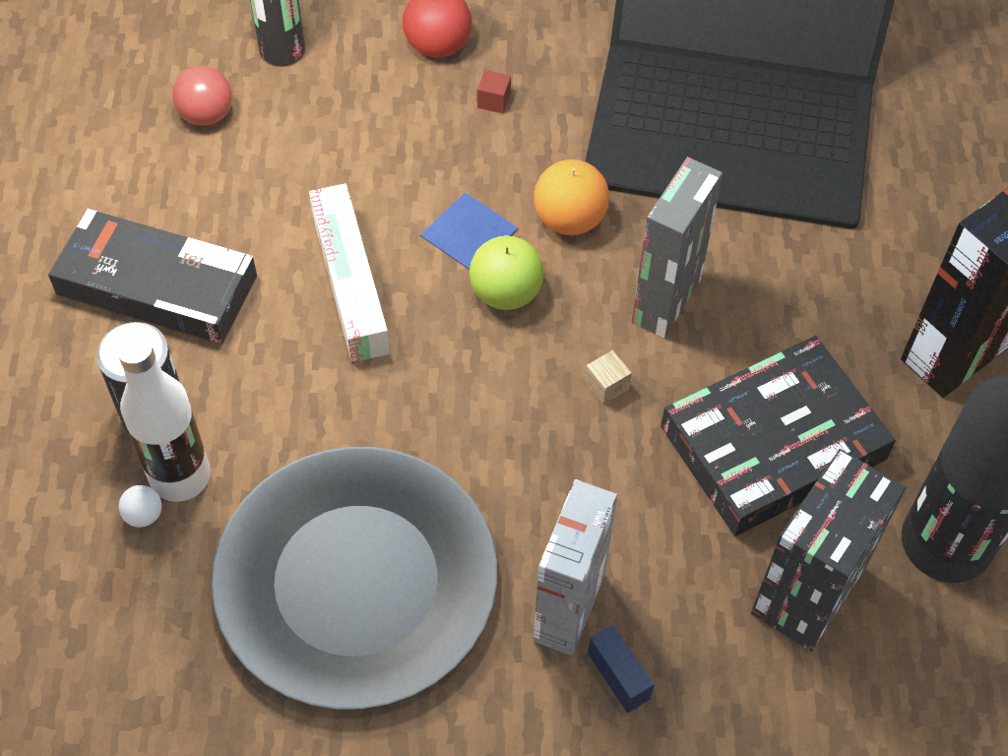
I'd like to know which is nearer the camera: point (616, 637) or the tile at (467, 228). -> Point (616, 637).
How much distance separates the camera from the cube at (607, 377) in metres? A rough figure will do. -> 1.6 m.
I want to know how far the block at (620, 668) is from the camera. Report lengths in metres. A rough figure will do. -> 1.4 m.
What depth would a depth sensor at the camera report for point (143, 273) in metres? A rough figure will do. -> 1.6 m.
